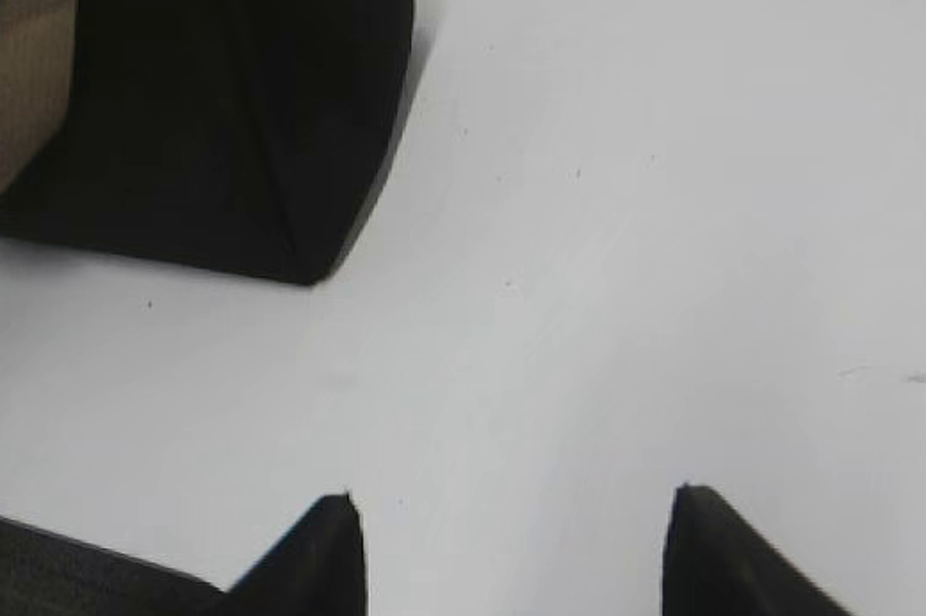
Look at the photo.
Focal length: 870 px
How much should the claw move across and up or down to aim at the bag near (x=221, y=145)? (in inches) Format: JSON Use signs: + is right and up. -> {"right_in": -4.0, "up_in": 0.8}
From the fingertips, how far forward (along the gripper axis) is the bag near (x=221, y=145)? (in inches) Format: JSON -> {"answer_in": 8.7}
